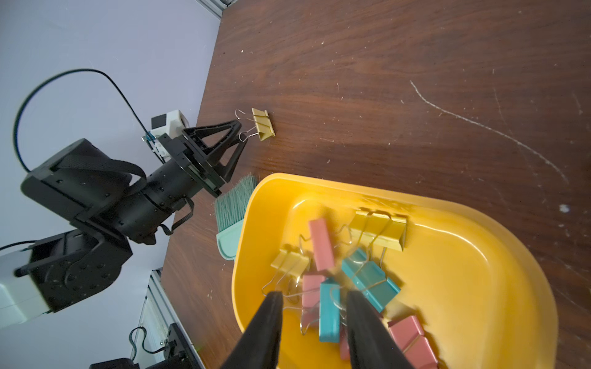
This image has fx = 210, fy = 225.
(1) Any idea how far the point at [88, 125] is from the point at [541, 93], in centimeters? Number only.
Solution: 71.6
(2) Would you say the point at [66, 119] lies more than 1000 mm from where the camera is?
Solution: no
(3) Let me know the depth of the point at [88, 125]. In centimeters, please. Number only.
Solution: 45.2
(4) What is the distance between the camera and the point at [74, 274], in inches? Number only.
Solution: 9.3
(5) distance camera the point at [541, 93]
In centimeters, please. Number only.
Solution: 15.5
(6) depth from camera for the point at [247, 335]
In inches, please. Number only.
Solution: 2.6
